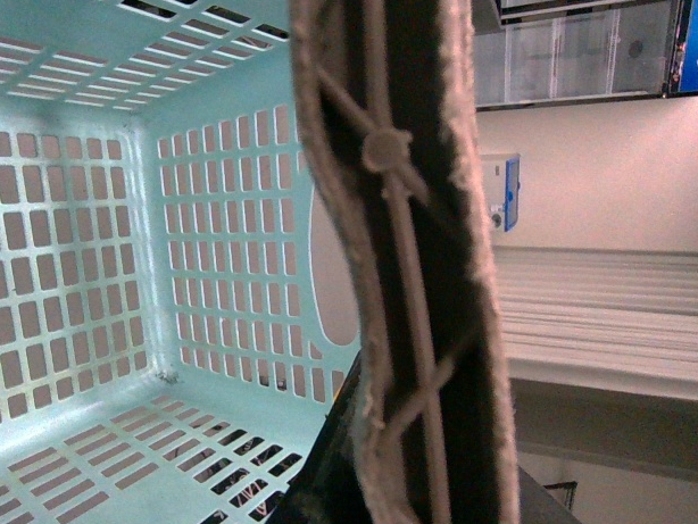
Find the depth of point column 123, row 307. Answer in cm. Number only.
32.6
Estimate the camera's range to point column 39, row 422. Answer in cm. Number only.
28.4
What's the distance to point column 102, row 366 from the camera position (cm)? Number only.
31.8
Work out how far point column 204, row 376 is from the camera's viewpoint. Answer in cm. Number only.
33.8
